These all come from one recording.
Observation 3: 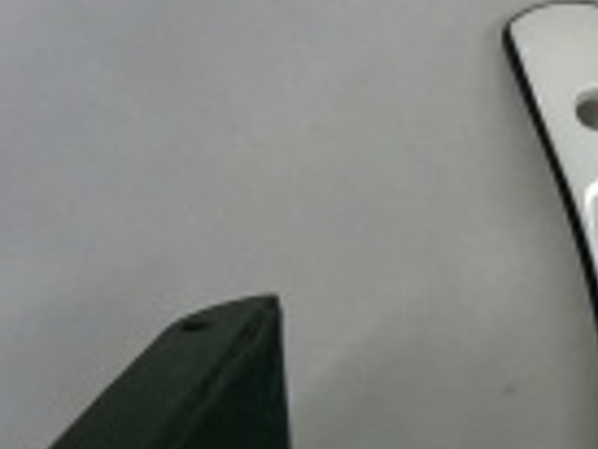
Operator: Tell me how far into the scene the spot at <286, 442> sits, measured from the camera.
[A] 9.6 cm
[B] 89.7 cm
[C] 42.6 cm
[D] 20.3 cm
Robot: A
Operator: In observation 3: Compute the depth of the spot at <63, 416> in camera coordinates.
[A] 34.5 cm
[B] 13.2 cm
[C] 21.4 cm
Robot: B
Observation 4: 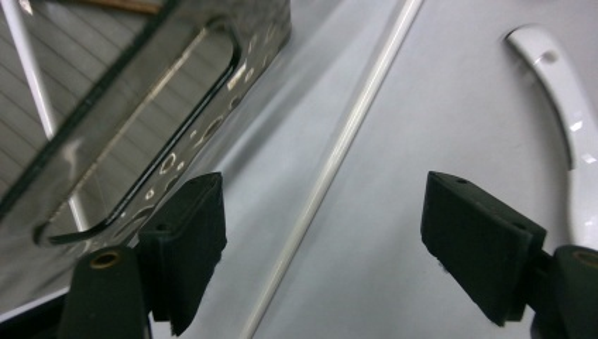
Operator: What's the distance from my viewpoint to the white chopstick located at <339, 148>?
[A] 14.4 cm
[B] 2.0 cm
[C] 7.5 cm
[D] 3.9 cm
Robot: A
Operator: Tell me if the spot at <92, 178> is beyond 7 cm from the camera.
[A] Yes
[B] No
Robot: A
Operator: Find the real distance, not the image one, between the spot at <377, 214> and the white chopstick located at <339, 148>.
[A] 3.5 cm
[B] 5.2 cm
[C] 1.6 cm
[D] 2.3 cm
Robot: A
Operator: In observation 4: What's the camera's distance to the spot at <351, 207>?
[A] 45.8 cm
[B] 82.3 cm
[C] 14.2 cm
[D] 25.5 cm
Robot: C
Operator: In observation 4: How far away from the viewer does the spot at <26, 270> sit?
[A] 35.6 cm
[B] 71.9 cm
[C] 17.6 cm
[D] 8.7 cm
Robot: D
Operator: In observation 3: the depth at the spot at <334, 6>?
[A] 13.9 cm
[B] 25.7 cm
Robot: A
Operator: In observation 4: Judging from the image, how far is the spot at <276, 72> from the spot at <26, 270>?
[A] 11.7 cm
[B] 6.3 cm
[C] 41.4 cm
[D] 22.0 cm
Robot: A
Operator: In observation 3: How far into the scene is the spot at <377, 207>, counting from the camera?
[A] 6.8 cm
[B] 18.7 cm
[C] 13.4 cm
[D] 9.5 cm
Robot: C
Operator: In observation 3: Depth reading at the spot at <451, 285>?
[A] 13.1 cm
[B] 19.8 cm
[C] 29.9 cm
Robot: A
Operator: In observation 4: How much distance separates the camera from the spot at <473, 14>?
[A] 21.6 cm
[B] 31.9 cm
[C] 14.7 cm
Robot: C
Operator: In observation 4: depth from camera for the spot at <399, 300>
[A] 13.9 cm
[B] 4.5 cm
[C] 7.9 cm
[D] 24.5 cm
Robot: A
